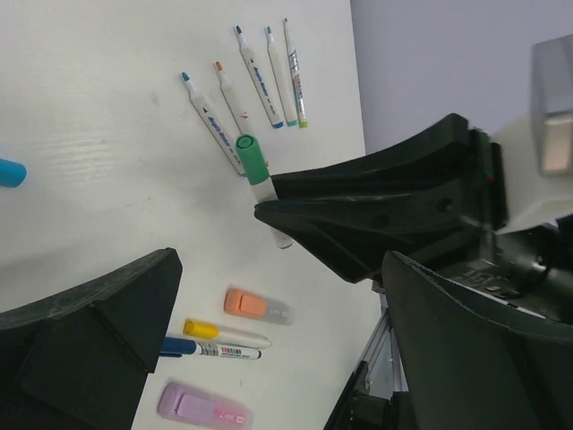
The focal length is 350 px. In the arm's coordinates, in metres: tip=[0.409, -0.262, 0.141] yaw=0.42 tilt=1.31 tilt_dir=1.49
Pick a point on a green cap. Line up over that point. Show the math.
Green cap: pixel (249, 152)
Where the gripper would land: (95, 255)
Gap right in the image ≈ 0.013 m
Gap up in the image ≈ 0.053 m
Image right, in the arm's axes = (cos(yaw), sin(yaw)) = (cos(0.42), sin(0.42)) = (0.913, 0.408)
Image up, in the arm's axes = (-sin(yaw), cos(yaw)) = (-0.408, 0.913)
Move = gap right * image right + gap up * image up = 0.013 * (0.913, 0.408) + 0.053 * (-0.408, 0.913) = (-0.010, 0.054) m
Goal = tip + move = (0.409, -0.262) + (-0.010, 0.054) = (0.399, -0.208) m
Length of the move = sqrt((-0.010)^2 + 0.054^2) = 0.055 m
Lined up already (within 0.02 m)? 0.055 >= 0.02, so no
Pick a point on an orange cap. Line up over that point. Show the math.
Orange cap: pixel (242, 304)
Where the gripper would land: (95, 255)
Gap right in the image ≈ 0.135 m
Gap up in the image ≈ -0.041 m
Image right, in the arm's axes = (cos(yaw), sin(yaw)) = (cos(0.42), sin(0.42)) = (0.913, 0.408)
Image up, in the arm's axes = (-sin(yaw), cos(yaw)) = (-0.408, 0.913)
Move = gap right * image right + gap up * image up = 0.135 * (0.913, 0.408) + (-0.041) * (-0.408, 0.913) = (0.140, 0.018) m
Goal = tip + move = (0.409, -0.262) + (0.140, 0.018) = (0.549, -0.244) m
Length of the move = sqrt(0.140^2 + 0.018^2) = 0.141 m
Lined up already (within 0.02 m)? 0.141 >= 0.02, so no
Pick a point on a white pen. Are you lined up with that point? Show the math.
White pen: pixel (285, 93)
Where the gripper would land: (95, 255)
Gap right in the image ≈ 0.210 m
Gap up in the image ≈ 0.194 m
Image right, in the arm's axes = (cos(yaw), sin(yaw)) = (cos(0.42), sin(0.42)) = (0.913, 0.408)
Image up, in the arm's axes = (-sin(yaw), cos(yaw)) = (-0.408, 0.913)
Move = gap right * image right + gap up * image up = 0.210 * (0.913, 0.408) + 0.194 * (-0.408, 0.913) = (0.113, 0.263) m
Goal = tip + move = (0.409, -0.262) + (0.113, 0.263) = (0.522, 0.001) m
Length of the move = sqrt(0.113^2 + 0.263^2) = 0.286 m
Lined up (within 0.02 m)? 0.286 >= 0.02, so no
